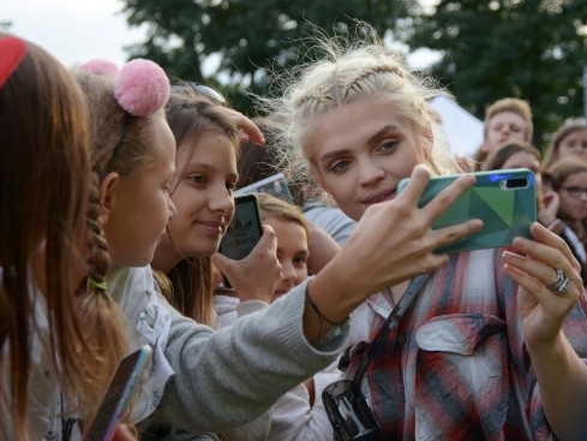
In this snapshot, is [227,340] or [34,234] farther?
[227,340]

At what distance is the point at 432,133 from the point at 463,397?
0.84m

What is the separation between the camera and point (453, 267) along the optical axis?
2.42m

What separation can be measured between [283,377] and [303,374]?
50mm

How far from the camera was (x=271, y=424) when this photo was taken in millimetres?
3014

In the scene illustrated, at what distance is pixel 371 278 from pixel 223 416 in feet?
1.68

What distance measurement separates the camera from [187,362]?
7.50 ft

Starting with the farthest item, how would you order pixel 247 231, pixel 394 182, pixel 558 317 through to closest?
pixel 247 231 > pixel 394 182 > pixel 558 317

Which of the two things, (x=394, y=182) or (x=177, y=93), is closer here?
(x=394, y=182)

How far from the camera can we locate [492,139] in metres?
7.15

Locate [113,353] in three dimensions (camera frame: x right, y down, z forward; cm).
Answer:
(-38, 28, 216)

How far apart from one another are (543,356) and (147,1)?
101ft

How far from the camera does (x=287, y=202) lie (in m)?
3.74

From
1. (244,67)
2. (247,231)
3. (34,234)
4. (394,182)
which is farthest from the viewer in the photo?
(244,67)

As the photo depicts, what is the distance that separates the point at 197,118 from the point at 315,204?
4.89 feet

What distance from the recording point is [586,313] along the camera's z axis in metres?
2.34

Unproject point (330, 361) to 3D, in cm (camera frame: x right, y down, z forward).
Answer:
(7, 27, 198)

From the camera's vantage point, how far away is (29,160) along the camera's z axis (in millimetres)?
1741

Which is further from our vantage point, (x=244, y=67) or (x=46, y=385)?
(x=244, y=67)

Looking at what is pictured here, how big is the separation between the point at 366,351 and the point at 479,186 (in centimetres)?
62

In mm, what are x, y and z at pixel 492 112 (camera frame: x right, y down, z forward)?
(1428, -774, 7364)

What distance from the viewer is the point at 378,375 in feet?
8.04

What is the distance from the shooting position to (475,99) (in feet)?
90.4
